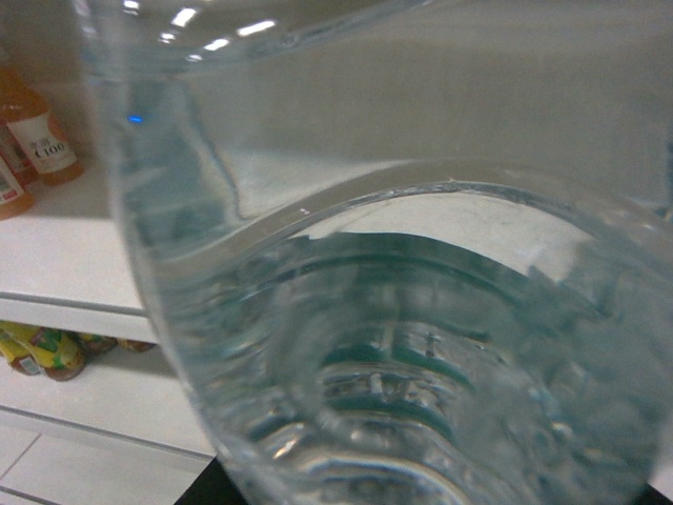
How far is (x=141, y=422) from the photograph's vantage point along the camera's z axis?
24.78 inches

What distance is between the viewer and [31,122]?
602mm

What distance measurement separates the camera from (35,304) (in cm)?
42.9

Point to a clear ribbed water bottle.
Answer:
(400, 317)

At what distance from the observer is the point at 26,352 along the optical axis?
70.3 cm

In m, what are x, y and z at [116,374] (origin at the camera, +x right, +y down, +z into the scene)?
(-0.393, 0.194, 0.709)

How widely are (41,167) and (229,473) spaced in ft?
2.421

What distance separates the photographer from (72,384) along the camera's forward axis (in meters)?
0.704

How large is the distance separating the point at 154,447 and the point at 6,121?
509 millimetres

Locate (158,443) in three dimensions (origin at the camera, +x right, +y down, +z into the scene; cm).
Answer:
(-27.2, 26.3, 59.9)

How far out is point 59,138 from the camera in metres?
0.638

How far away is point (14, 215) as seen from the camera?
1.941ft

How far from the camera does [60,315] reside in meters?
0.423
